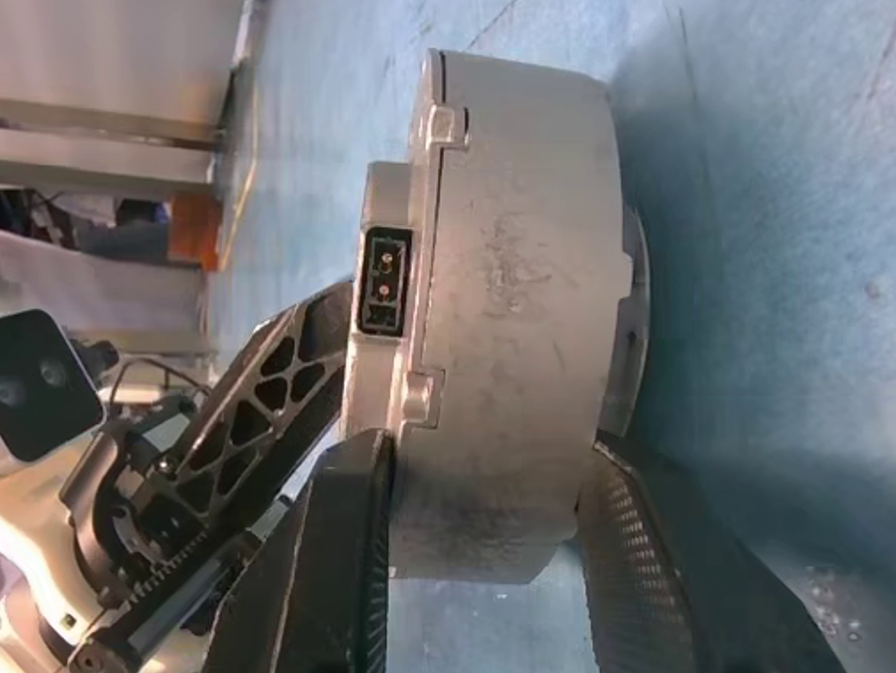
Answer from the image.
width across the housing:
1.5 inches
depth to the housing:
3.5 inches
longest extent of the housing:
3.1 inches
